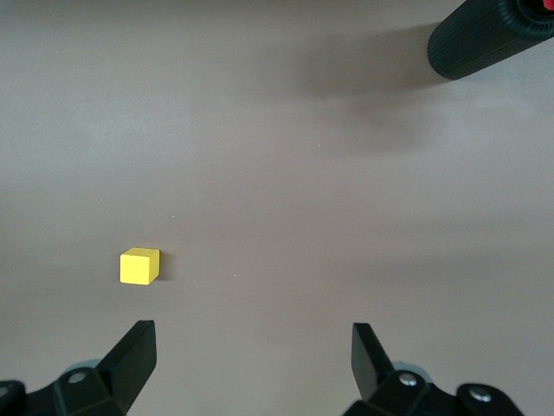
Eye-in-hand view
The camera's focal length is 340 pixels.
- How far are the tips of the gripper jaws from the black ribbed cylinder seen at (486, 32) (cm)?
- 43.1 cm
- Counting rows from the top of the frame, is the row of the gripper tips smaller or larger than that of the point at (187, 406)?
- smaller
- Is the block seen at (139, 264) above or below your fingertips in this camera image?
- above
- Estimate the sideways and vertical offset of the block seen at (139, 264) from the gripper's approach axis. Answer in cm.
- left: 21.6 cm, down: 7.6 cm
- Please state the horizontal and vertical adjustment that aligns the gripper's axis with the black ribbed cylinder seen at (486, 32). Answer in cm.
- right: 25.5 cm, up: 23.9 cm
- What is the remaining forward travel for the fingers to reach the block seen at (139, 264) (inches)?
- 15.1 in
